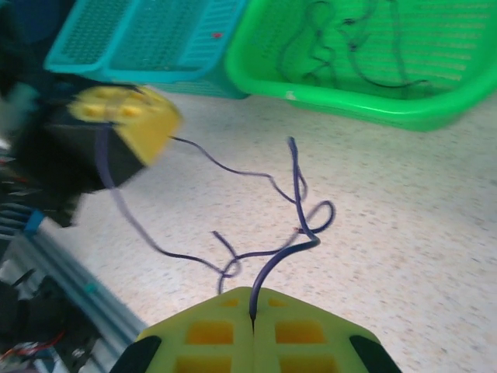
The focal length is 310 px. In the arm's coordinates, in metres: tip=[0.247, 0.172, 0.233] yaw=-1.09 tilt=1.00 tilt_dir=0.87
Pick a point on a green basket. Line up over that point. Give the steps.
Green basket: pixel (406, 64)
Spot straight below the gripper: (381, 319)
Error right in the image ~ 0.072 m
Error up in the image ~ 0.251 m
Image right, in the arm's axes = (cos(yaw), sin(yaw)) = (cos(-1.09), sin(-1.09)) = (0.462, -0.887)
Image up, in the arm's axes = (-sin(yaw), cos(yaw)) = (0.887, 0.462)
Move = error right * image right + error up * image up = 0.072 * (0.462, -0.887) + 0.251 * (0.887, 0.462) = (0.256, 0.052) m
Goal = tip + move = (0.247, 0.172) + (0.256, 0.052) = (0.503, 0.224) m
Length of the move = sqrt(0.256**2 + 0.052**2) = 0.261 m
Already lined up (within 0.02 m)? 0.261 >= 0.02, so no
